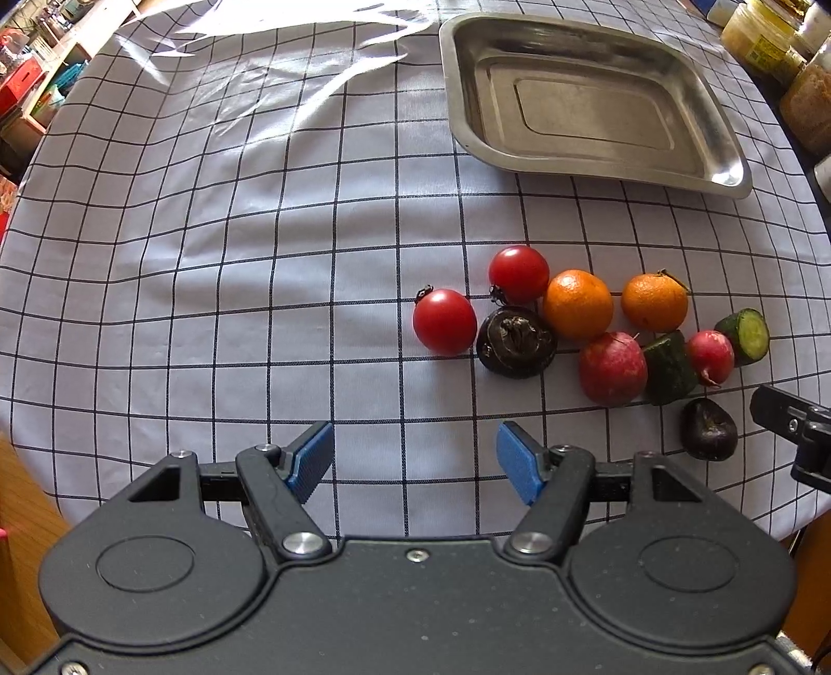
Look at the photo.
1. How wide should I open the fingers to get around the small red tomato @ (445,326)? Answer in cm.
3.5 cm.
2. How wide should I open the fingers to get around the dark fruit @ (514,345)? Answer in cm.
4.3 cm.
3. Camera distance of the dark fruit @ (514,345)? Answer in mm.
201 mm.
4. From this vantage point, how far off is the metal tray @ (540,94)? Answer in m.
0.260 m.
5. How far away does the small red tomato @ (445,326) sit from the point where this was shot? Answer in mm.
201 mm.
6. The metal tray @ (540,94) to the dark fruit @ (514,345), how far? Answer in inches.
8.6 in.
